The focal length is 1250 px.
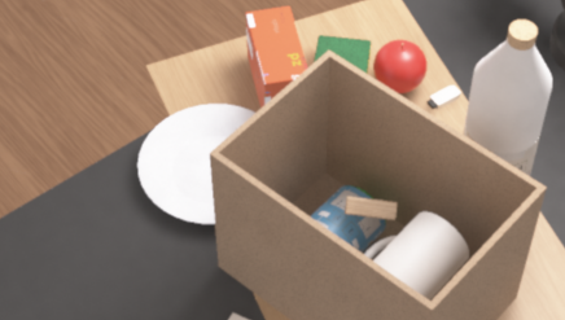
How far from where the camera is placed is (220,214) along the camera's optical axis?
1.423 metres

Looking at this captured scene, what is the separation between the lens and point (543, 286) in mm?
1498

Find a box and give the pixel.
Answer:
(274, 51)

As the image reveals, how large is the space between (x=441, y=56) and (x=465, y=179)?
1.227ft

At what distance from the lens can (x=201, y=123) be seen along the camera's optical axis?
5.394 ft

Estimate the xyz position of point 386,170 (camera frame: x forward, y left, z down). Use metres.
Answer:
(1.499, -0.125, 0.012)

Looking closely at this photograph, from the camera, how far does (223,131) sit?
164.2 centimetres

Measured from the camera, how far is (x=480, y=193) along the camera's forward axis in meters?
1.395

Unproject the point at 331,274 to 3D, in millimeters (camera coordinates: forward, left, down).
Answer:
(1326, -51, 121)

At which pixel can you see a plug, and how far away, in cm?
(443, 97), 167.1 cm

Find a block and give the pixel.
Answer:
(371, 207)

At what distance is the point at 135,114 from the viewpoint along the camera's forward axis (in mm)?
2802

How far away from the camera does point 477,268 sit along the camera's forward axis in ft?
4.179

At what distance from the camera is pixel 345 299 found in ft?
4.398
